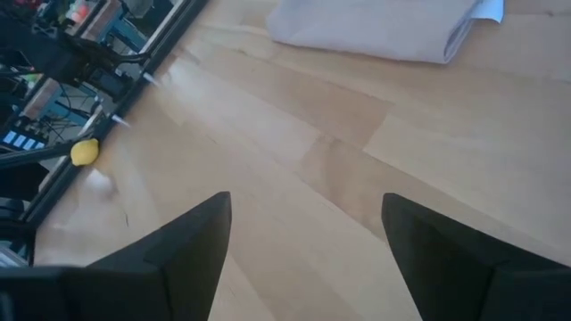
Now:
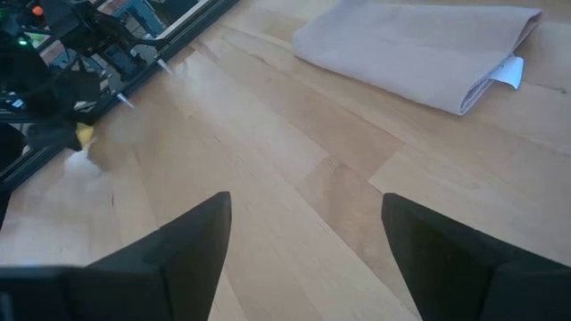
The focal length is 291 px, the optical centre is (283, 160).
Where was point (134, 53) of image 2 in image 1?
[119, 73]
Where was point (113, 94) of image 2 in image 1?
[109, 117]
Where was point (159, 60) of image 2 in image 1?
[144, 74]
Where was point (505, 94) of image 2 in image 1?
[489, 30]
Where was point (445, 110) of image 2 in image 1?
[429, 61]
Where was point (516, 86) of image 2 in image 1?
[499, 19]
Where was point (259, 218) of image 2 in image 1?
[263, 208]
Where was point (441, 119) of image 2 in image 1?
[426, 71]
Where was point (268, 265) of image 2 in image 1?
[280, 252]
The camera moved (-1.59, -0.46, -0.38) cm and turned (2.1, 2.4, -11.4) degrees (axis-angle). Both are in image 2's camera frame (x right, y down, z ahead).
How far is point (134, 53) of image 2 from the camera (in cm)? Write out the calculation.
Match in image 1: (119, 73)
Lens distortion: small
Corrected for the turn = (119, 73) rotated by (-2.1, -2.4, 11.4) degrees = (125, 50)
Shift in x = 125 - 134 = -9 px, too small to triangulate
Estimated depth: about 59.0 cm
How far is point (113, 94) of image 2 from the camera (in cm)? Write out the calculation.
Match in image 1: (109, 117)
Lens distortion: small
Corrected for the turn = (109, 117) rotated by (-2.1, -2.4, 11.4) degrees = (105, 92)
Shift in x = 105 - 113 = -8 px, too small to triangulate
Estimated depth: about 59.5 cm
